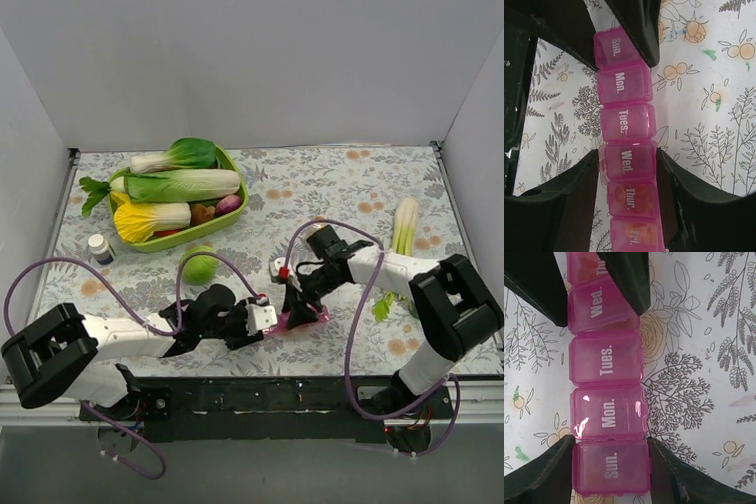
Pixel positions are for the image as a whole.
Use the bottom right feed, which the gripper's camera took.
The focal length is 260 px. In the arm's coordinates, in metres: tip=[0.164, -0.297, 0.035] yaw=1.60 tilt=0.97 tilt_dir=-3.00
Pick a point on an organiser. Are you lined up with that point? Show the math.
Organiser: pixel (606, 360)
Where the gripper would land if lowered vertically: (611, 442)
Offset right in the picture ≈ -0.001 m
Offset up in the picture ≈ 0.043 m
Picture right, in the arm's axes = (cos(yaw), sin(yaw)) = (cos(1.60), sin(1.60)) = (-0.029, 1.000)
Picture up, in the arm's axes = (-sin(yaw), cos(yaw)) = (-1.000, -0.029)
Move = offset right × picture right + offset up × picture up = -0.001 × (-0.029, 1.000) + 0.043 × (-1.000, -0.029) = (-0.043, -0.002) m
Target = tip + move = (0.164, -0.297) + (-0.043, -0.002) = (0.121, -0.299) m
Distance to move = √((-0.043)² + (-0.002)²) = 0.043 m
Lined up (within 0.02 m)? 0.043 ≥ 0.02, so no
